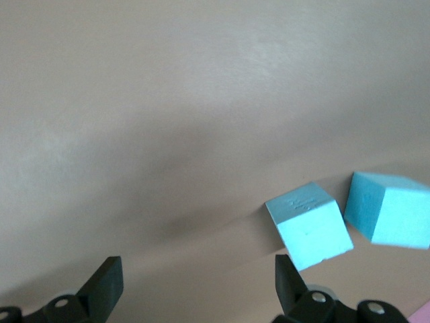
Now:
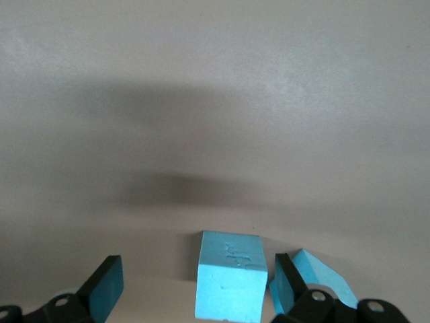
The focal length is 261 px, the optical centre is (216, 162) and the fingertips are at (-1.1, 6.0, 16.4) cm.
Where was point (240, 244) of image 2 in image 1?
[300, 195]
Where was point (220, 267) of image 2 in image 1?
[295, 217]
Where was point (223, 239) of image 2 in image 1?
[284, 199]
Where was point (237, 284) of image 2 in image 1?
[317, 224]
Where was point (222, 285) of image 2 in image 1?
[305, 231]
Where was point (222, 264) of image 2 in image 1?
[295, 214]
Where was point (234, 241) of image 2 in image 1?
[294, 195]
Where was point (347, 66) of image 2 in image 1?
[303, 6]
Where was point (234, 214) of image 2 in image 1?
[282, 175]
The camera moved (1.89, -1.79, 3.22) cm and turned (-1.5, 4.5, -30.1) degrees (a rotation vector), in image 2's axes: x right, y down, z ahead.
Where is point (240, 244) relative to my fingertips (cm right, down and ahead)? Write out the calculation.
Match in image 1: (300, 195)
Lens distortion: small
Corrected for the turn = (300, 195) rotated by (1.5, -4.5, 30.1) degrees = (253, 219)
Parallax in y = 219 - 244 = -25 px
Pixels from centre = 219 - 162 = 57 px
Depth = (focal length * move down - pixels from centre * move ahead) / parallax = (261 * (-1.79) - 57 * 3.22) / (-25) = (-467.19 - 183.54) / (-25) = -650.73 / (-25) = 26.0 cm
Right of the camera = (x - centre x) * depth / focal length = (240 - 216) * 26.0 / 261 = 2.4 cm
Down from the camera = (y - centre y) * depth / focal length = (244 - 162) * 26.0 / 261 = 8.2 cm
Offset = (right, down, depth) - fingertips = (2.4, 8.2, 26.0) - (-1.1, 6.0, 16.4) = (3.5, 2.2, 9.6) cm
Between the fingers? no
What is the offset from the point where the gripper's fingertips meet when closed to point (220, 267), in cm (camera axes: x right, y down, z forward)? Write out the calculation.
Match in image 1: (295, 217)
Lens distortion: small
Corrected for the turn = (295, 217) rotated by (1.5, -4.5, 30.1) degrees = (238, 236)
Parallax in y = 236 - 267 = -31 px
Pixels from centre = 236 - 162 = 74 px
Depth = (focal length * move down - pixels from centre * move ahead) / parallax = (261 * (-1.79) - 74 * 3.22) / (-31) = (-467.19 - 238.28) / (-31) = -705.47 / (-31) = 22.8 cm
Right of the camera = (x - centre x) * depth / focal length = (220 - 216) * 22.8 / 261 = 0.3 cm
Down from the camera = (y - centre y) * depth / focal length = (267 - 162) * 22.8 / 261 = 9.2 cm
Offset = (right, down, depth) - fingertips = (0.3, 9.2, 22.8) - (-1.1, 6.0, 16.4) = (1.4, 3.2, 6.4) cm
Between the fingers? no
